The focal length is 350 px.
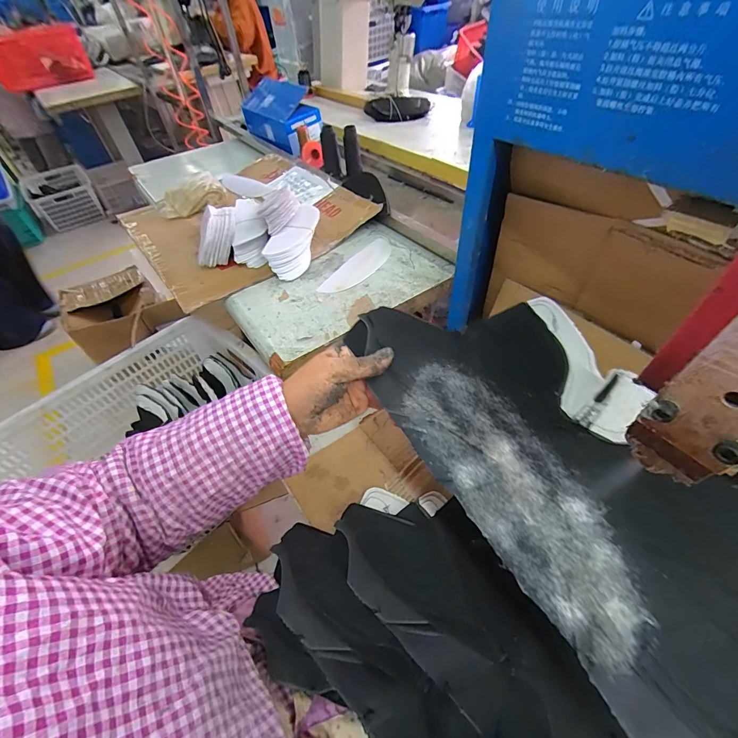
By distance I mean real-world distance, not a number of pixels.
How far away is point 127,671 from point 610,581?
0.292 metres

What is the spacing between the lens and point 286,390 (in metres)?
0.322

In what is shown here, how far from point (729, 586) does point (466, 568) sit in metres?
0.210

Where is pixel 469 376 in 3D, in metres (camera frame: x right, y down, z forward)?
(0.088, 0.006, 0.310)

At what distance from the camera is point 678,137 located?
27.7 cm

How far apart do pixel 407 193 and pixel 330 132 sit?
0.865 feet

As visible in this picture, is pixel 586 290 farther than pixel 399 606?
Yes

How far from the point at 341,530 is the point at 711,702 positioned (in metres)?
0.300

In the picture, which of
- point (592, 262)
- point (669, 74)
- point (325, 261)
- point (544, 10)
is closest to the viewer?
point (669, 74)

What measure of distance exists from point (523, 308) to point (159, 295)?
155.3 cm

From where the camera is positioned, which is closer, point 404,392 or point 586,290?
point 404,392

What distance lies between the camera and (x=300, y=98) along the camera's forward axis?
1.129 m

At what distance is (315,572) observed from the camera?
14.79 inches

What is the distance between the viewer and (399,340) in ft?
1.075

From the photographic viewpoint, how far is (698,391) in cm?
13.2

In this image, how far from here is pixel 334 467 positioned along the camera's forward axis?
493 millimetres

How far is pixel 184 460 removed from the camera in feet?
1.022

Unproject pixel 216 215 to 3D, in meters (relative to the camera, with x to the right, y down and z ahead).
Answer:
(-0.334, -0.337, 0.777)

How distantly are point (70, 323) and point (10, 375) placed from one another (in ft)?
2.717

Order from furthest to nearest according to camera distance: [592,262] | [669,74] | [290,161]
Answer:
[290,161] > [592,262] > [669,74]

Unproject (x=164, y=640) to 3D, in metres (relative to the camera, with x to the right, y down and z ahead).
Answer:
(-0.133, 0.177, 0.231)

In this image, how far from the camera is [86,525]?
26.7cm

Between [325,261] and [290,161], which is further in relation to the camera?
[290,161]
